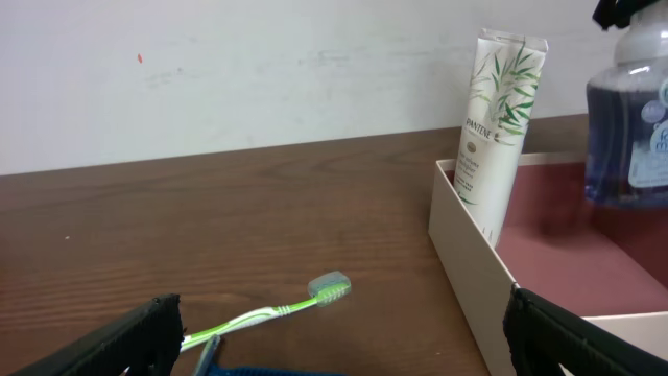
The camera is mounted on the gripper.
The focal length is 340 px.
Prompt: To get my fingers lined up with the bottle at [627, 89], which way and how far do I move sideways?
Response: 0.214 m to the right

Prompt: What is the forward (approach-axis) distance from the jaw tips to the box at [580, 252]?
Response: Approx. 0.214 m

Prompt: Looking at the image, is the box situated on the gripper's left or right?
Response: Right

Prompt: How far from the tips of my gripper is the toothbrush?
Response: Approx. 0.229 m

Prompt: For the gripper to line up with the bottle at [627, 89], what vertical move in the gripper frame is needed?
Response: 0.030 m up

Prompt: Along the hand's own axes, what displacement gets it to the Pantene tube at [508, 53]?
Response: 0.125 m to the right, then 0.053 m up, then 0.192 m forward

